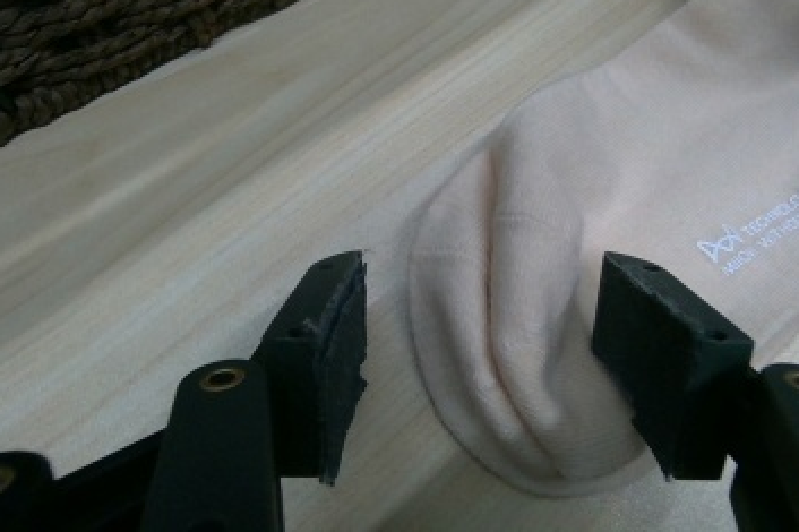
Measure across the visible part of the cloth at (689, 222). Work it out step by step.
True span ≈ 8.4 cm
Edges: (564, 79), (783, 329)
Span in the image = √((783 − 564)² + (329 − 79)²) = 332 px
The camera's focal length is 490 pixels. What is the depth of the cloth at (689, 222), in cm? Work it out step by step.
Distance = focal length × true span ÷ span in the image = 490 × 8.4 ÷ 332 = 12.4 cm
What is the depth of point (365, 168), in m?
0.130
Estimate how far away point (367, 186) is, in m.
0.128
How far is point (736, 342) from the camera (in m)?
0.065
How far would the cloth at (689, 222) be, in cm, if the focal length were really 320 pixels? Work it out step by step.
Distance = focal length × true span ÷ span in the image = 320 × 8.4 ÷ 332 = 8.1 cm
